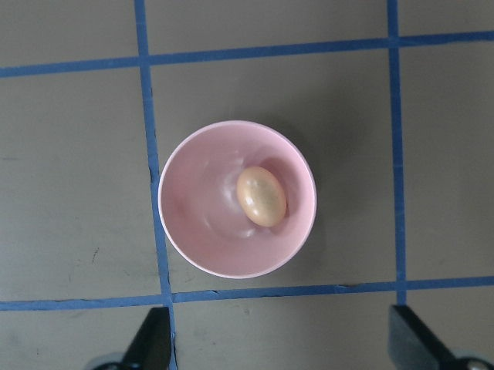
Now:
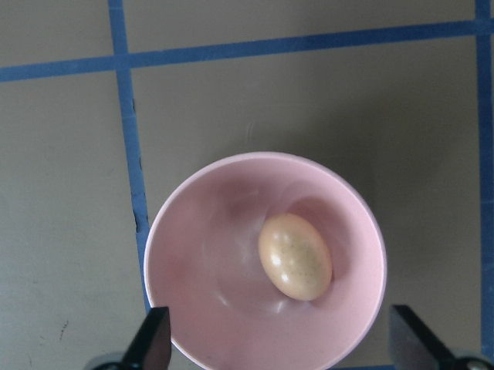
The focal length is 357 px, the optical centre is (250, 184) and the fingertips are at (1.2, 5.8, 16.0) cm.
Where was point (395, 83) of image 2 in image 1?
[333, 80]
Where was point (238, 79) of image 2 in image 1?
[225, 74]
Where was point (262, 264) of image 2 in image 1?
[239, 202]
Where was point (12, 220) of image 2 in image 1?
[62, 172]
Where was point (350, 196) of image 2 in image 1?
[297, 155]
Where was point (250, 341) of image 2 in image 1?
[228, 252]
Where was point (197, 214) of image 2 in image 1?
[194, 165]
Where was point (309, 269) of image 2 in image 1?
[270, 205]
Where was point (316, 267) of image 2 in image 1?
[274, 204]
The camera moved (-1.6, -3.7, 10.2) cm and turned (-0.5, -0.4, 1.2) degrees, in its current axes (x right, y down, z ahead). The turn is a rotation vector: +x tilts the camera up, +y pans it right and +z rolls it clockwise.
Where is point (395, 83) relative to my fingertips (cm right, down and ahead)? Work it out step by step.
Same point in image 1: (333, 80)
Lens distortion: small
With the camera's turn undone = (333, 80) rotated by (0.5, 0.4, -1.2) degrees = (334, 75)
Disparity in x = 334 - 395 = -61 px
Pixels from centre = 334 - 250 = 84 px
Depth = (focal length × move right - pixels from centre × move ahead) / disparity = (357 × (-1.6) - 84 × 10.2) / (-61) = (-571.2 - 856.8) / (-61) = -1428 / (-61) = 23.4 cm
Right of the camera = (x - centre x) × depth / focal length = (395 - 250) × 23.4 / 357 = 9.5 cm
Down from the camera = (y - centre y) × depth / focal length = (83 - 184) × 23.4 / 357 = -6.6 cm
From the fingertips = (right, down, depth) - fingertips = (9.5, -6.6, 23.4) - (1.2, 5.8, 16.0) = (8.3, -12.4, 7.4) cm
Would closing now pinch that exact spot? no
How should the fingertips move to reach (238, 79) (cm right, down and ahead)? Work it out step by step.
Same point in image 1: (225, 74)
Lens distortion: small
With the camera's turn undone = (225, 74) rotated by (0.5, 0.4, -1.2) degrees = (225, 71)
Disparity in x = 225 - 238 = -13 px
Pixels from centre = 225 - 250 = -25 px
Depth = (focal length × move right - pixels from centre × move ahead) / disparity = (357 × (-1.6) - (-25) × 10.2) / (-13) = (-571.2 - (-255)) / (-13) = -316.2 / (-13) = 24.3 cm
Right of the camera = (x - centre x) × depth / focal length = (238 - 250) × 24.3 / 357 = -0.8 cm
Down from the camera = (y - centre y) × depth / focal length = (79 - 184) × 24.3 / 357 = -7.1 cm
From the fingertips = (right, down, depth) - fingertips = (-0.8, -7.1, 24.3) - (1.2, 5.8, 16.0) = (-2.0, -12.9, 8.3) cm
Would closing now pinch that exact spot? no
